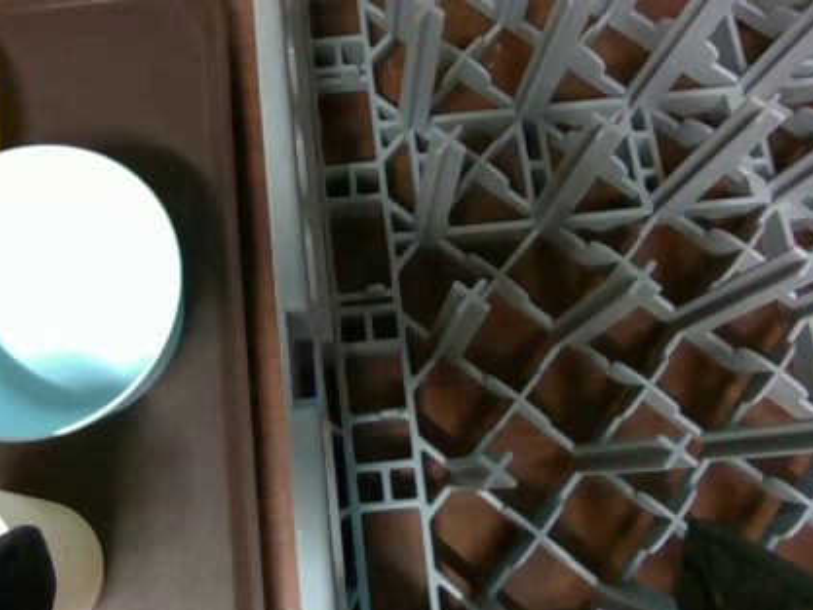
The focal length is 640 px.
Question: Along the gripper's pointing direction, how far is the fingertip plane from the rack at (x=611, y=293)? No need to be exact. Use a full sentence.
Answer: The approach depth from the fingertips to the rack at (x=611, y=293) is about 13 centimeters.

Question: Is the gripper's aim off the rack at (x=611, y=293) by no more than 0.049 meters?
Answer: no

